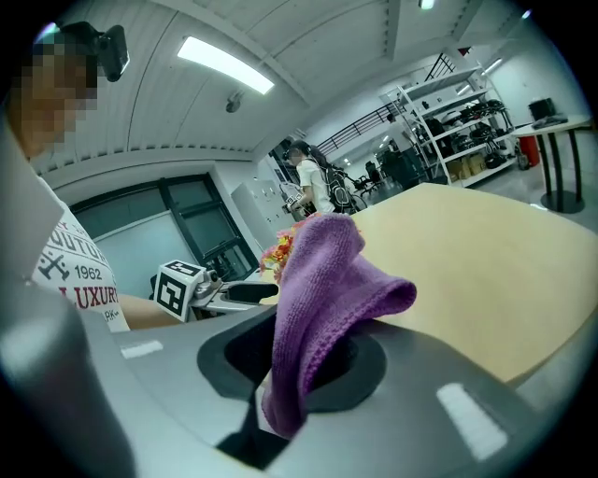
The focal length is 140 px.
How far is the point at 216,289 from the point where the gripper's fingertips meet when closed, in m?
0.159

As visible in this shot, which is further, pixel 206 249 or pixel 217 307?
pixel 206 249

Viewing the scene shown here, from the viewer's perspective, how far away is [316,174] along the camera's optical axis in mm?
1231

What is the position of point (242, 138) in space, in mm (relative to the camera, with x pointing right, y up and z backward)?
(-1112, 2103, -2693)

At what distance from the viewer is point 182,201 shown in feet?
7.125

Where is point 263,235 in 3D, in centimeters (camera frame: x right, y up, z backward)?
(-53.6, -3.5, -258.3)

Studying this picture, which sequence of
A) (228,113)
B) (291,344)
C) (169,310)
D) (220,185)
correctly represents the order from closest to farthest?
(291,344) → (169,310) → (228,113) → (220,185)

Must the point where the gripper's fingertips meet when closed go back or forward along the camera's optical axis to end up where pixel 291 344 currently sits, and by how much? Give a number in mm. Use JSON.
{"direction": "back", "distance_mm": 38}

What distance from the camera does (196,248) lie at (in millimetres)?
2102

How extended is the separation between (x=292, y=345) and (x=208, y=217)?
2945mm

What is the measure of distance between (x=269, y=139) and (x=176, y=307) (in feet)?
12.459

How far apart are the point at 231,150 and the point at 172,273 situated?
357.0 centimetres

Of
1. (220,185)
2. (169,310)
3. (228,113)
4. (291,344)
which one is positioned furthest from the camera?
(220,185)

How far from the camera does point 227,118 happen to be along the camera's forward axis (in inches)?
75.51

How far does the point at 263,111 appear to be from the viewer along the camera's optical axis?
2.183m

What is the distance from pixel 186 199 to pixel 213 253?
45.23 inches

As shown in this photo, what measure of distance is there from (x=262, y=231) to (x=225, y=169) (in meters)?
1.579

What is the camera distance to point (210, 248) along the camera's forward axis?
231.8 cm

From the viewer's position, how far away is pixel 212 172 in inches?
101.72

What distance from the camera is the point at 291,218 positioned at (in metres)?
3.110

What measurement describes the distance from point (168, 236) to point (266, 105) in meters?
2.832

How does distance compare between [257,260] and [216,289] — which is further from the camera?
[257,260]

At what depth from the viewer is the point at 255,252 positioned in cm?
283.4

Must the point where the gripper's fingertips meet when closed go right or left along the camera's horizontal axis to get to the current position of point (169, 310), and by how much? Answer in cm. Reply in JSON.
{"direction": "left", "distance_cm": 18.9}

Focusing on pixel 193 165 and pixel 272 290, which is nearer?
pixel 272 290

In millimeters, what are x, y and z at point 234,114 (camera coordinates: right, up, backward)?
(-1001, 2070, -1921)

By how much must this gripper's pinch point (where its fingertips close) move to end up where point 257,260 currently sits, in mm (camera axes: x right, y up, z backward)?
(-733, -492, -2768)
